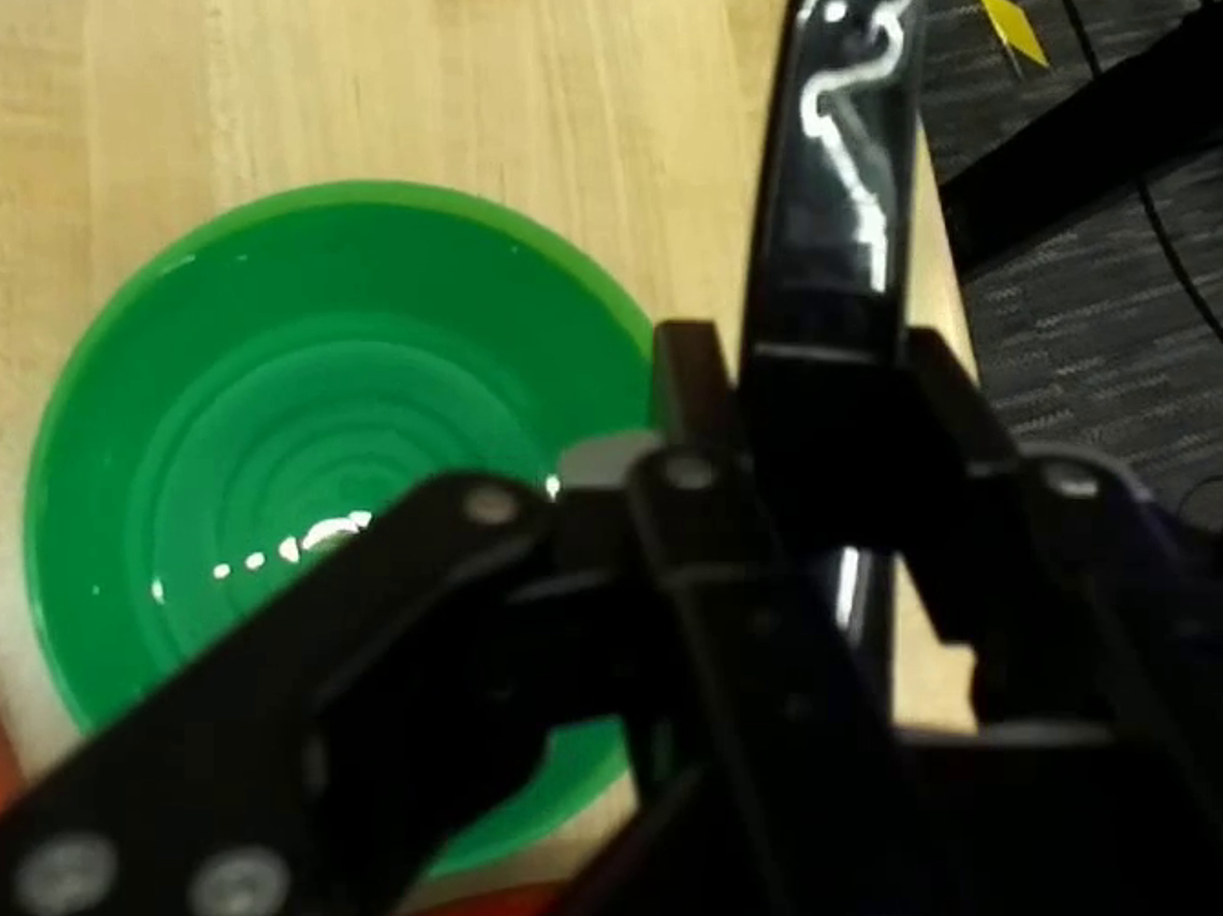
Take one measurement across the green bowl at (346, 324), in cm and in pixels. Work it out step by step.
Physical size ≈ 10.8 cm
Edges: (25, 546), (567, 245)
Size in pixels = sqrt((567 - 25)^2 + (546 - 245)^2) = 620 px
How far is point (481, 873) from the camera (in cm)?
27.5
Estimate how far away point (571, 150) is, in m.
0.327
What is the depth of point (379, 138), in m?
0.316
